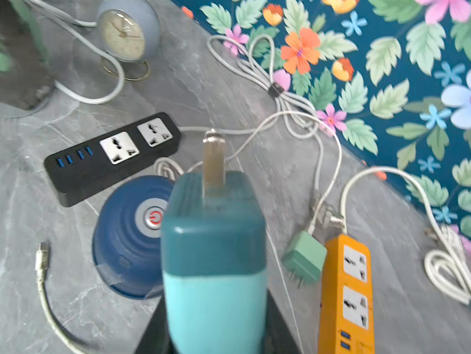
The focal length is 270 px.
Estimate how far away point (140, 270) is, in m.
0.186
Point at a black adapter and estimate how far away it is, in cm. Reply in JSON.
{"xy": [98, 162], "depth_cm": 30.8}
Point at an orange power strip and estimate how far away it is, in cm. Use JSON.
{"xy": [346, 326], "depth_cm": 29.7}
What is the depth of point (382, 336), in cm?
33.7
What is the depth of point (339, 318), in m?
0.299
